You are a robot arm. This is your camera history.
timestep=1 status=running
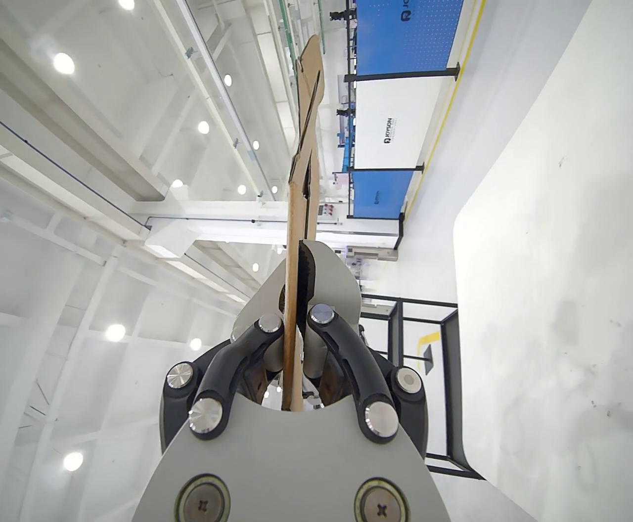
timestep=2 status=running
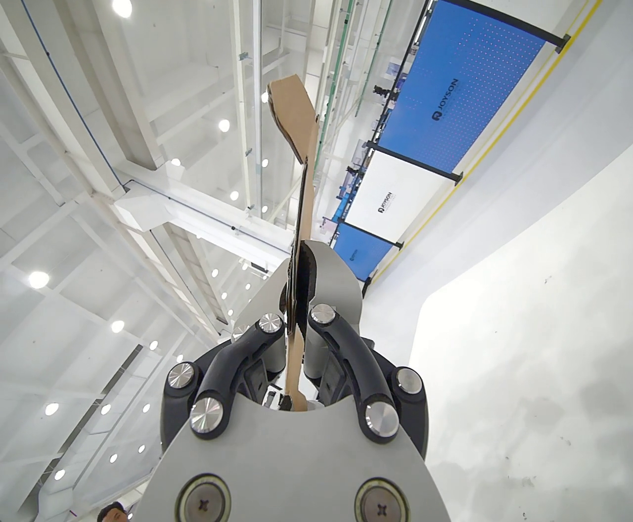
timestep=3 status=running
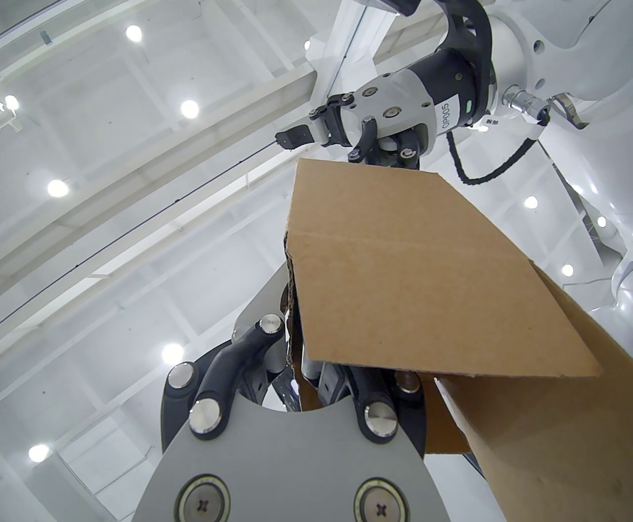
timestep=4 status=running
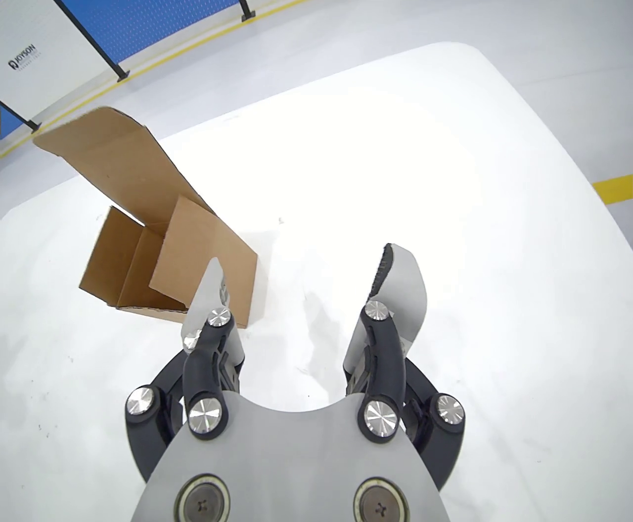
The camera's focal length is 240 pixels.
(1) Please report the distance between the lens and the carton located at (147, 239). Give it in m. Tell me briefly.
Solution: It's roughly 0.22 m from the lens.
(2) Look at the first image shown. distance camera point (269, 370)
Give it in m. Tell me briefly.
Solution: I'd say 0.09 m.
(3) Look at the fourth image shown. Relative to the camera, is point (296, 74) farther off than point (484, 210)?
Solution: Yes.
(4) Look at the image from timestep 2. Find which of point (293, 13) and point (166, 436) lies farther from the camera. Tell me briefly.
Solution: Point (293, 13) is farther.
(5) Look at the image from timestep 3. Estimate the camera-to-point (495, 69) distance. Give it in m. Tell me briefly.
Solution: I'd estimate 0.13 m.
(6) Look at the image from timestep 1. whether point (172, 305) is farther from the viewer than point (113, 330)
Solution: Yes.
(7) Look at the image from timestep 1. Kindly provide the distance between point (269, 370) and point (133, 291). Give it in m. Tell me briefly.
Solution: They're about 4.25 m apart.
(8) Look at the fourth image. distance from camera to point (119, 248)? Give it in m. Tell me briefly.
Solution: It's roughly 0.20 m from the lens.
